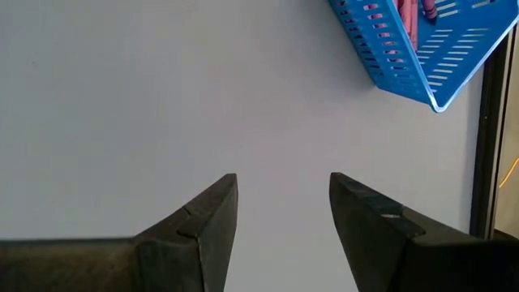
Query: left or right for the purple crayon @ (433, 17)
Tell me briefly.
Result: Easy: right.
Query: Would the jaws have to travel up or down in the wrist-cam image to be aimed directly at the purple crayon @ (433, 17)? Tell me briefly.
Result: Needs to go up.
Query: What forward distance along the gripper's pointing direction separates the fingertips from the purple crayon @ (433, 17)? Tell me briefly.
Result: Still 161 millimeters.
